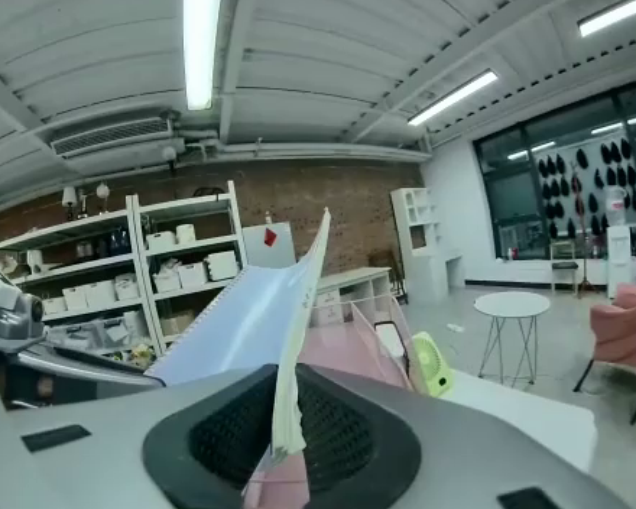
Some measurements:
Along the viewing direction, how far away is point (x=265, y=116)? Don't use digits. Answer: two hundred forty-three centimetres
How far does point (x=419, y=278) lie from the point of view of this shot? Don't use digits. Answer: three hundred fifty-six centimetres
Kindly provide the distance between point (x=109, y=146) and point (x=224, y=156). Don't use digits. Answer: one hundred thirty-five centimetres
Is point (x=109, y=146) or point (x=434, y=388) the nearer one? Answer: point (x=434, y=388)
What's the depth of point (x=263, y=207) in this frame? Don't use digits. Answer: two hundred eighty-five centimetres
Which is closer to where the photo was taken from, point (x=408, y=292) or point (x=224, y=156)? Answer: point (x=224, y=156)
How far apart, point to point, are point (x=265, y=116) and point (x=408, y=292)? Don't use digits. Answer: three hundred fifty-seven centimetres
